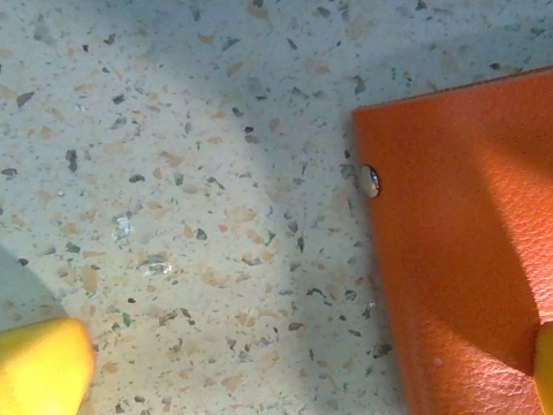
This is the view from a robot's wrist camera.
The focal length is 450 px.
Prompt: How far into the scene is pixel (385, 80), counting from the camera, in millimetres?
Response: 90mm, roughly.

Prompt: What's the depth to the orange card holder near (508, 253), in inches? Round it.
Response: Approximately 3in.

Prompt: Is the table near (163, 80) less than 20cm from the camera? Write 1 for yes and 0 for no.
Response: 1

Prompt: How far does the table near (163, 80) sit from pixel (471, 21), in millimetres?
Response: Close to 64mm.

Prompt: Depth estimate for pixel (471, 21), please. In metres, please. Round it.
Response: Somewhere near 0.09m.

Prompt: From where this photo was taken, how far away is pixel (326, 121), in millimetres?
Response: Close to 91mm.

